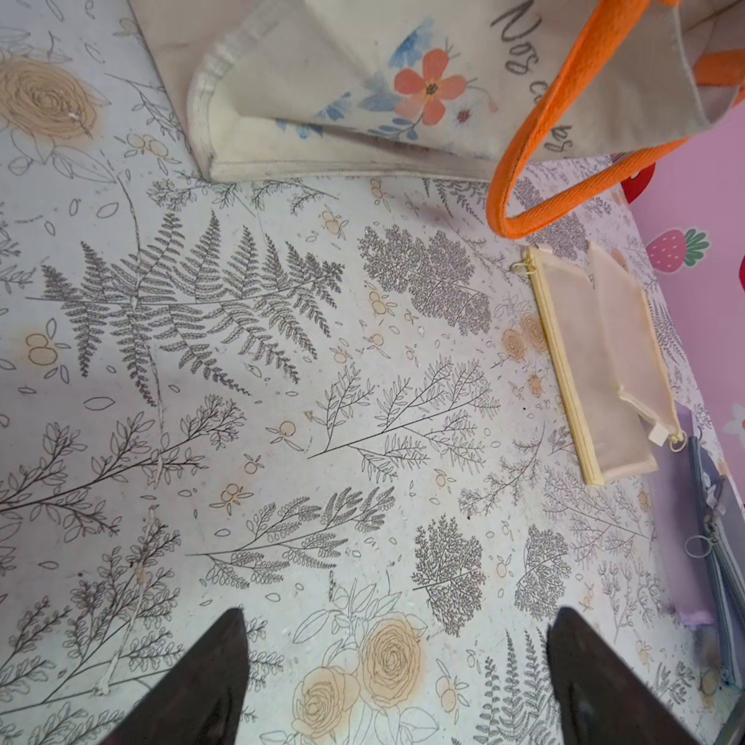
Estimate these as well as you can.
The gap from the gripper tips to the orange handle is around 33.5 centimetres.
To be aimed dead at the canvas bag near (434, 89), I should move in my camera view up.
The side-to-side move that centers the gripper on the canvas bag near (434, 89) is 1.6 centimetres to the right.
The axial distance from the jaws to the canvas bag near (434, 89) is 21.7 centimetres.
